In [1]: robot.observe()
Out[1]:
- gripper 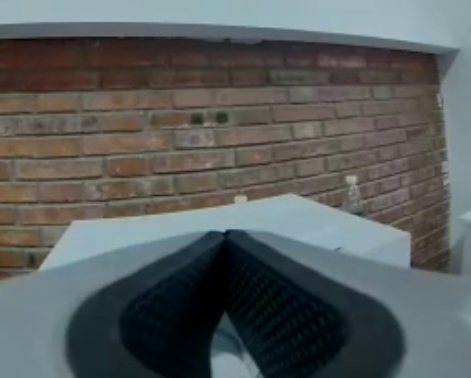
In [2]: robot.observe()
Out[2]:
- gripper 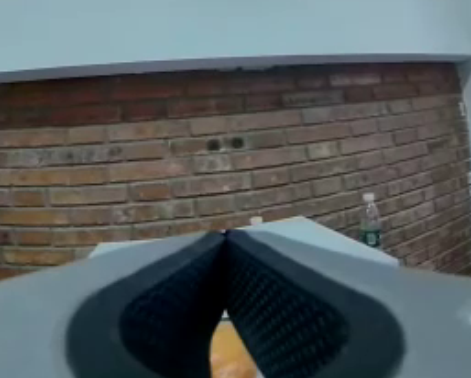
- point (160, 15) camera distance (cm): 61.1
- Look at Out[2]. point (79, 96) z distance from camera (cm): 70.9
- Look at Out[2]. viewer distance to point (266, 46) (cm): 67.7
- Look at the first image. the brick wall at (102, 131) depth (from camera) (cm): 65.7
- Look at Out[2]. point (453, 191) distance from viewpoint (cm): 101.9
